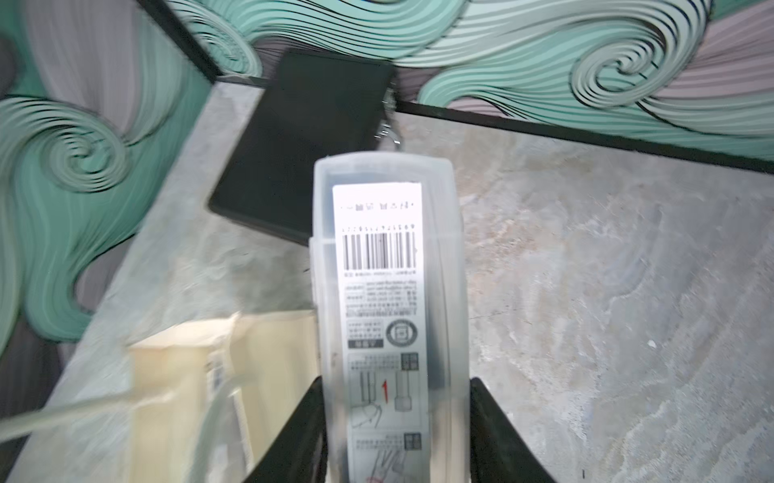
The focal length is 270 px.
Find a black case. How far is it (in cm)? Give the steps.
Pixel: (318, 114)
Edges: (261, 230), (352, 57)
Apparent size = sqrt((352 - 261)^2 + (230 - 57)^2) = 195 px
Actual size: about 30.9 cm
Depth = focal length * actual size / apparent size = 270 * 30.9 / 195 = 42.8 cm
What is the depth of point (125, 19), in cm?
45.5
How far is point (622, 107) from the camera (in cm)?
39.1
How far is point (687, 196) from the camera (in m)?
0.403
